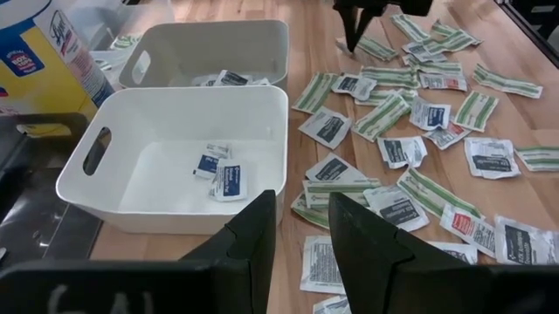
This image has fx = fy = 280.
Q1. Am I right that the white bin located at column 142, row 192 is wider than 0.1 metres?
A: No
B: Yes
A1. B: Yes

Q2. From this vantage point, how far off is the strip located at column 515, row 86?
A: 0.389 metres
B: 0.112 metres
C: 0.209 metres
D: 0.060 metres
A2. A: 0.389 metres

